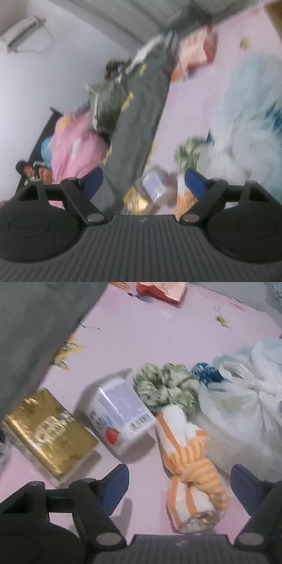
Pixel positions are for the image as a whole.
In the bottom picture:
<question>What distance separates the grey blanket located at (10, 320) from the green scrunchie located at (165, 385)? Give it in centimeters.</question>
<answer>About 20.1 cm apart.</answer>
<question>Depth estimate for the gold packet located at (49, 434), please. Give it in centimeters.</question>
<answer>Looks like 19.0 cm.</answer>
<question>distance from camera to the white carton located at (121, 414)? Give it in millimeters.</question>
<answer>It's roughly 210 mm from the lens.</answer>
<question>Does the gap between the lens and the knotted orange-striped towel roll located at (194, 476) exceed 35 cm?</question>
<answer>No.</answer>
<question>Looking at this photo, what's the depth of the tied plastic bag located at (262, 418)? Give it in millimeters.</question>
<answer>Depth: 232 mm.</answer>
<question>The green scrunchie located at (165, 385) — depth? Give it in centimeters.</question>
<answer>That's 28.0 cm.</answer>
